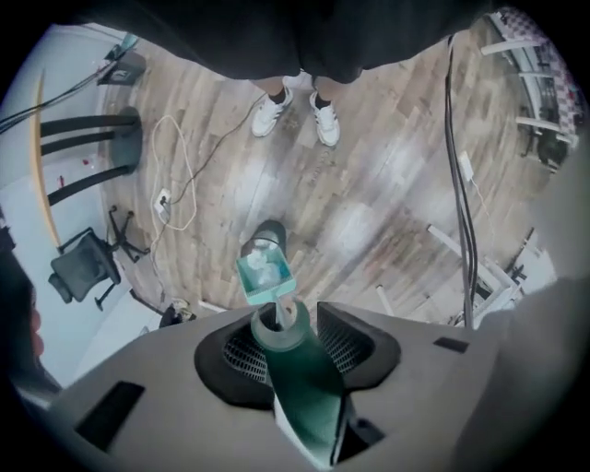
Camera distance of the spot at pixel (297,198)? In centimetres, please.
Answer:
80.0 centimetres
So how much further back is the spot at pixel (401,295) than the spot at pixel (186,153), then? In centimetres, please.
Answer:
66.8 centimetres
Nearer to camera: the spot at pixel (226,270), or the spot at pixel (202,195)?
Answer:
the spot at pixel (202,195)
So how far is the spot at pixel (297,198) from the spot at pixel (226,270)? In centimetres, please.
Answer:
84.2 centimetres
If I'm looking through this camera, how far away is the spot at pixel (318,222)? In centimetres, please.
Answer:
87.5 centimetres
